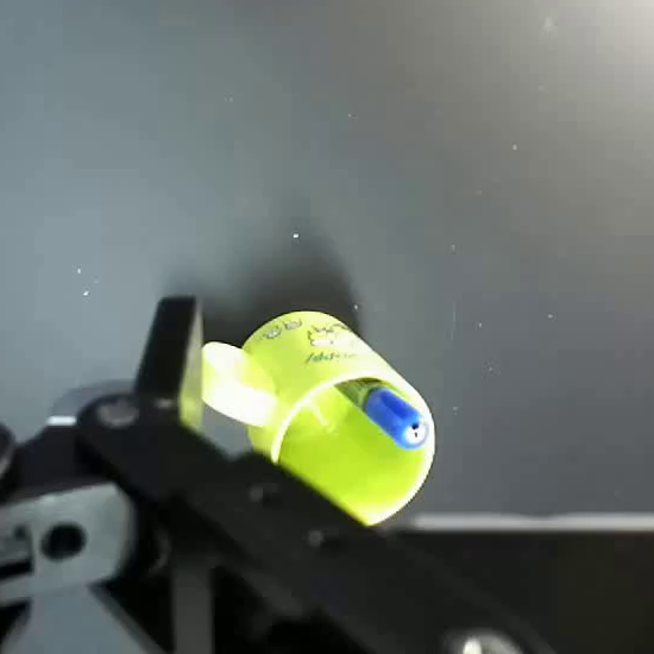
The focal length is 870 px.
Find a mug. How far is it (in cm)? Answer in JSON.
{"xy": [275, 376], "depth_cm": 45.1}
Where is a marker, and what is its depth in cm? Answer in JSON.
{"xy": [381, 402], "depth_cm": 40.5}
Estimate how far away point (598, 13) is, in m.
0.515
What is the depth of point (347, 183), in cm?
49.7
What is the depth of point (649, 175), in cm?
55.4
